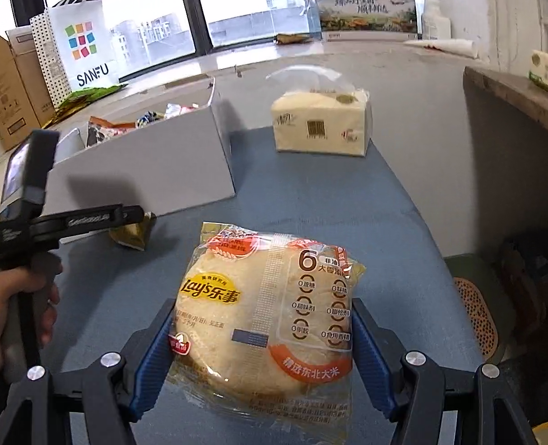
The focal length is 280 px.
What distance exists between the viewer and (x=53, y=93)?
0.625 metres

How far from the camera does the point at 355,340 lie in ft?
0.323

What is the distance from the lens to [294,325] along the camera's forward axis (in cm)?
9.9

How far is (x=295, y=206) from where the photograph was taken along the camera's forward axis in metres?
0.308

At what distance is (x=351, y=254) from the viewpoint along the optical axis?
0.245 m

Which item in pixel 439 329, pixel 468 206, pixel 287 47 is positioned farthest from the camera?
pixel 468 206

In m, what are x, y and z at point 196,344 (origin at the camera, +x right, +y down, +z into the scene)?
(-0.029, 0.045, 0.093)

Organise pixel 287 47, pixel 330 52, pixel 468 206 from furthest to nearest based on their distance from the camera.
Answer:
pixel 468 206
pixel 287 47
pixel 330 52

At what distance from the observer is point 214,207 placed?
33.2 cm

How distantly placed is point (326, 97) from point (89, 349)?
0.407 metres

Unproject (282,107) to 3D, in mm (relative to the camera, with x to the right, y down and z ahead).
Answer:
(13, -160, 365)

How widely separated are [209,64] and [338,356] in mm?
648

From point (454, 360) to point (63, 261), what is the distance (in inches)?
17.72

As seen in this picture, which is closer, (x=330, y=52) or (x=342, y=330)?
(x=342, y=330)

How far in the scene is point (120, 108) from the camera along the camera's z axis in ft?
1.555

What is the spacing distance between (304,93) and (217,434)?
40.5 centimetres

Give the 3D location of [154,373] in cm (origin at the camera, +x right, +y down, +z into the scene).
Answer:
(-3.8, 4.9, 7.4)

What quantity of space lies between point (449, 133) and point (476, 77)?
157mm

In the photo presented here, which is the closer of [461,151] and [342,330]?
[342,330]

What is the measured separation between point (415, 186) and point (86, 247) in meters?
0.673

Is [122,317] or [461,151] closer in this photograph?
[122,317]

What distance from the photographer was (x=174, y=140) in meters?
0.282

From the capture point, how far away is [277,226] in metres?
0.289
